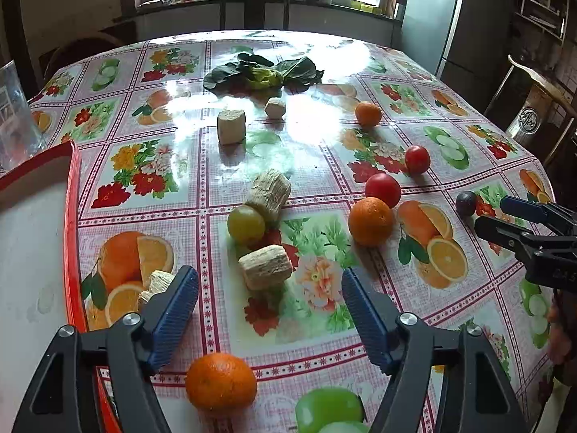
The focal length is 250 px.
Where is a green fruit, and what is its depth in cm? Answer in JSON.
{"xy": [246, 224], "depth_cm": 16.1}
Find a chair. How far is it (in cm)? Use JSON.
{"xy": [256, 2], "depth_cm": 103.7}
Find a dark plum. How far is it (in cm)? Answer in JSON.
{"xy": [466, 203], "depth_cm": 19.4}
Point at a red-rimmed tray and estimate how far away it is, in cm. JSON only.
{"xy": [74, 198], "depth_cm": 16.9}
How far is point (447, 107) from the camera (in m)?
0.34
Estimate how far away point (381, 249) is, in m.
0.18
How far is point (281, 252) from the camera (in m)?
0.14
